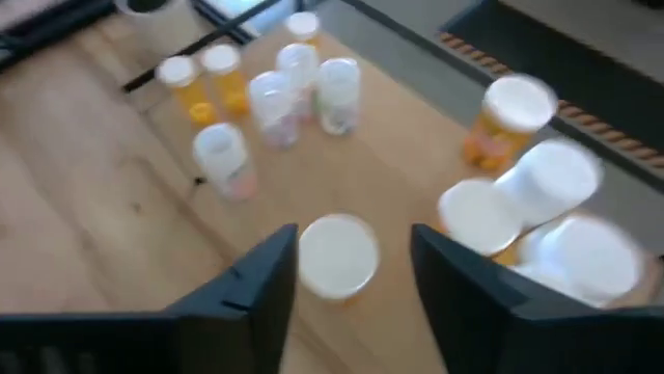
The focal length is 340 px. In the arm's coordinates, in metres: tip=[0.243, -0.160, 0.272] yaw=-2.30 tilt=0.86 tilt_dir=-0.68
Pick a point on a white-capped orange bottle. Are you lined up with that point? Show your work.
White-capped orange bottle: at (220, 60)
Where the gripper would land if it went straight down: (357, 314)
Gap right in the image ≈ -0.099 m
Gap up in the image ≈ 0.171 m
Image right, in the arm's axes = (cos(yaw), sin(yaw)) = (cos(-2.30), sin(-2.30)) = (-0.666, -0.746)
Image up, in the arm's axes = (-sin(yaw), cos(yaw)) = (0.746, -0.666)
Move = gap right · image right + gap up · image up = -0.099 · (-0.666, -0.746) + 0.171 · (0.746, -0.666) = (0.194, -0.040) m
New position = tip + move = (0.243, -0.160) + (0.194, -0.040) = (0.437, -0.200) m
Length of the move = √(0.194² + (-0.040)²) = 0.198 m
Lined up (within 0.02 m)? 0.198 ≥ 0.02, so no
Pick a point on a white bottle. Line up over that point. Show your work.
White bottle: at (220, 149)
Where the gripper would land if it went straight down: (357, 314)
Gap right in the image ≈ -0.088 m
Gap up in the image ≈ 0.094 m
Image right, in the arm's axes = (cos(yaw), sin(yaw)) = (cos(-2.30), sin(-2.30)) = (-0.666, -0.746)
Image up, in the arm's axes = (-sin(yaw), cos(yaw)) = (0.746, -0.666)
Move = gap right · image right + gap up · image up = -0.088 · (-0.666, -0.746) + 0.094 · (0.746, -0.666) = (0.129, 0.003) m
New position = tip + move = (0.243, -0.160) + (0.129, 0.003) = (0.372, -0.157) m
Length of the move = √(0.129² + 0.003²) = 0.129 m
Lined up before moving (within 0.02 m)? 0.129 ≥ 0.02, so no
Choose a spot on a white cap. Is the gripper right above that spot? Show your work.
White cap: at (482, 222)
Where the gripper would land if it went straight down: (357, 314)
Gap right in the image ≈ 0.072 m
Gap up in the image ≈ 0.041 m
Image right, in the arm's axes = (cos(yaw), sin(yaw)) = (cos(-2.30), sin(-2.30)) = (-0.666, -0.746)
Image up, in the arm's axes = (-sin(yaw), cos(yaw)) = (0.746, -0.666)
Move = gap right · image right + gap up · image up = 0.072 · (-0.666, -0.746) + 0.041 · (0.746, -0.666) = (-0.017, -0.081) m
New position = tip + move = (0.243, -0.160) + (-0.017, -0.081) = (0.226, -0.241) m
Length of the move = √((-0.017)² + (-0.081)²) = 0.083 m
Lined up (within 0.02 m)? 0.083 ≥ 0.02, so no
